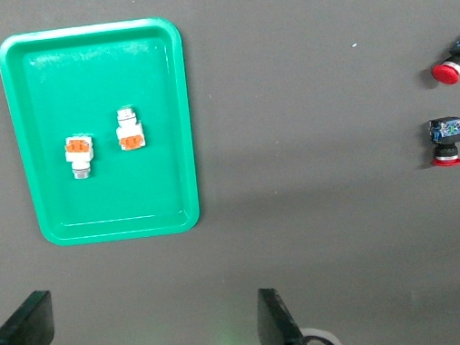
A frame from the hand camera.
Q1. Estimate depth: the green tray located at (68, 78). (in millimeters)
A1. The camera is 533 mm from the green tray located at (68, 78).

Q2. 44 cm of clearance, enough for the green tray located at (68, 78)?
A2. yep

